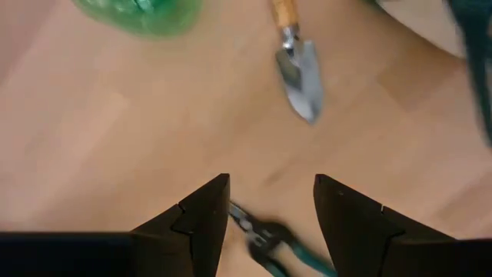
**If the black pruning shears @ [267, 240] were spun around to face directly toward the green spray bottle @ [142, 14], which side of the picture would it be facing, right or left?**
Left.

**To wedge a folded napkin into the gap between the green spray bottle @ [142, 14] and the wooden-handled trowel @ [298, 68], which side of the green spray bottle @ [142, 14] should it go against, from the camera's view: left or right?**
Right.

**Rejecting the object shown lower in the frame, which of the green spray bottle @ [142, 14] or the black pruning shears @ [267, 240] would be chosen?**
The green spray bottle.

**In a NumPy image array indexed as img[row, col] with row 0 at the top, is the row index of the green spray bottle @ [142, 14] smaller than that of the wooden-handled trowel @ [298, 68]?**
Yes.

